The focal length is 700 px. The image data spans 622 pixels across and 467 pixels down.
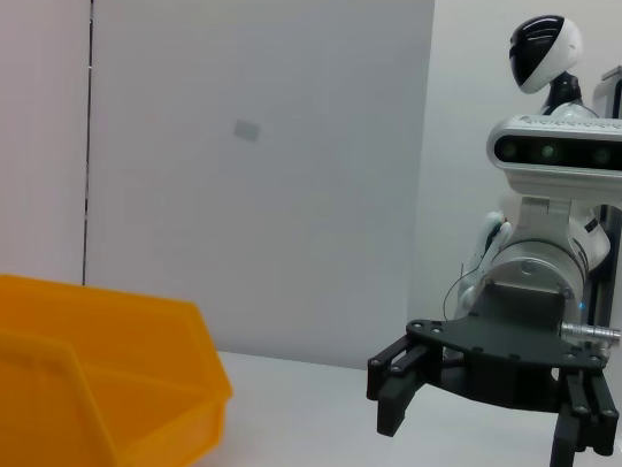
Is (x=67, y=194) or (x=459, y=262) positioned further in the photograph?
(x=459, y=262)

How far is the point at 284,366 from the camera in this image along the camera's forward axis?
2.516 feet

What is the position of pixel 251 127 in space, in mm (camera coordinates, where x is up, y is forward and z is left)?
(124, 812, 69)

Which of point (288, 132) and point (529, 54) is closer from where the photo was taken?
point (288, 132)

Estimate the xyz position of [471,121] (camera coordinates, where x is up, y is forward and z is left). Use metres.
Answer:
(0.362, 2.298, -0.518)

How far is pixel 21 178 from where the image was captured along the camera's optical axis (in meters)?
0.72

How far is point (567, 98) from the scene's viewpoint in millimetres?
2064

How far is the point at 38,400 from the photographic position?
40.1 cm

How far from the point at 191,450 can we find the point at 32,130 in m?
0.44

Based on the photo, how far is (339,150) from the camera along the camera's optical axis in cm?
79.4

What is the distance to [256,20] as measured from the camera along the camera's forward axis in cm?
80.1

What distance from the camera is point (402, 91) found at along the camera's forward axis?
77.6cm

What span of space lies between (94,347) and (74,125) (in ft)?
1.25

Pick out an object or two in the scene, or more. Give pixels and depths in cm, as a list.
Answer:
- yellow trash can (75, 404): 39.7 cm

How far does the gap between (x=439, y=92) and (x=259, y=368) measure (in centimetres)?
172.9

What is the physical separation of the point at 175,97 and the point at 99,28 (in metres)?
0.12

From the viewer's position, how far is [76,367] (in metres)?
0.39

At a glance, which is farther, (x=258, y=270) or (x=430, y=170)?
(x=430, y=170)
